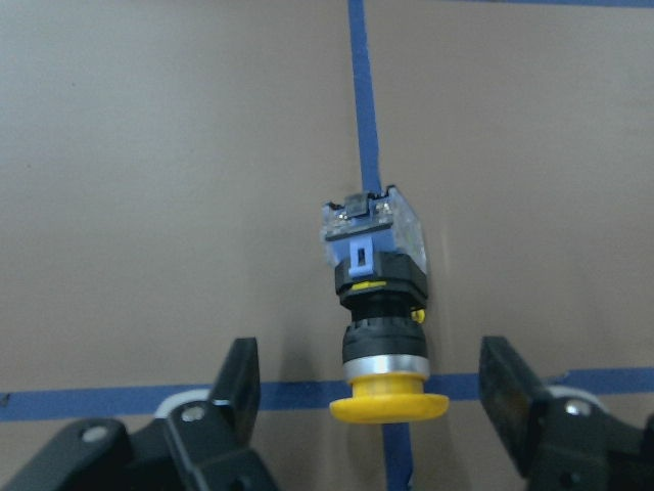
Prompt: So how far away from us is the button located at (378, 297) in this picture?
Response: Close to 164 mm.

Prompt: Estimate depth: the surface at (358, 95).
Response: The camera is 248 mm from the surface at (358, 95).

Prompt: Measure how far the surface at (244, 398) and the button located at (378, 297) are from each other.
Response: About 56 mm, straight-line.

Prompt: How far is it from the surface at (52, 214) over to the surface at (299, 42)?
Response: I get 154 mm.

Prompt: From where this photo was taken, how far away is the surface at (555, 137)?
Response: I'd say 242 mm.

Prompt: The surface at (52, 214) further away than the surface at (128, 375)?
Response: Yes

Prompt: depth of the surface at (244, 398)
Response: It's about 133 mm away.

